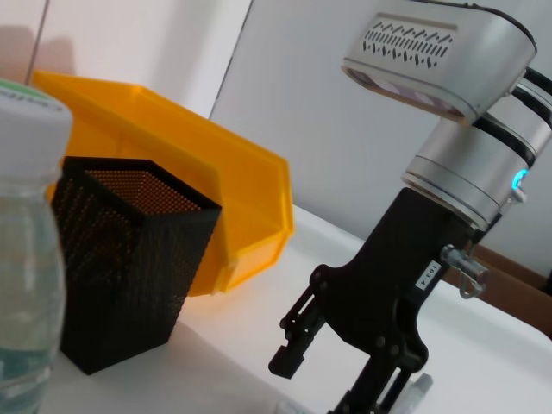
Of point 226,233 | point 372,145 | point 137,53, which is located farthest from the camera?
point 372,145

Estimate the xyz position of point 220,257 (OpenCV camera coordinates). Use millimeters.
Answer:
(-36, 35, 379)

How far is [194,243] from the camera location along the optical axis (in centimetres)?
33.1

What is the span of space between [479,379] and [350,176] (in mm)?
392

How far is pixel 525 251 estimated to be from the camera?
9.090ft

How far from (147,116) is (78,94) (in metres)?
0.134

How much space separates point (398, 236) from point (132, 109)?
0.349m

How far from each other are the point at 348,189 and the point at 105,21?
1.467ft

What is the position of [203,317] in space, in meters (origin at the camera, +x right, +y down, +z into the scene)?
(-0.053, 0.087, 0.420)

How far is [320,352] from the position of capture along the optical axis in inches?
17.49

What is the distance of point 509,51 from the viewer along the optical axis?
0.773ft

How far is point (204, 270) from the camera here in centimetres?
38.8

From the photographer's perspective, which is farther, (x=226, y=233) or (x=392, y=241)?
(x=226, y=233)

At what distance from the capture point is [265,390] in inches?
14.43

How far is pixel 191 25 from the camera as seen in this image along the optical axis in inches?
27.47

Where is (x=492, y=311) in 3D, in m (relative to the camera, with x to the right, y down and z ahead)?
(0.306, 0.141, 0.729)

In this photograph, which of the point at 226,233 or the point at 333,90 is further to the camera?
the point at 333,90

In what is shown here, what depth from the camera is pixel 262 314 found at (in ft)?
1.525

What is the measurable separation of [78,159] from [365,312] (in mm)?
190

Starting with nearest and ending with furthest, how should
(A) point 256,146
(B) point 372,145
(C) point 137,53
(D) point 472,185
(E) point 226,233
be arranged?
1. (D) point 472,185
2. (E) point 226,233
3. (A) point 256,146
4. (C) point 137,53
5. (B) point 372,145

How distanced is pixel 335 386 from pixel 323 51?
557 millimetres

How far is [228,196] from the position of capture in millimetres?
517

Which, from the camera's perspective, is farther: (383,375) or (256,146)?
(256,146)
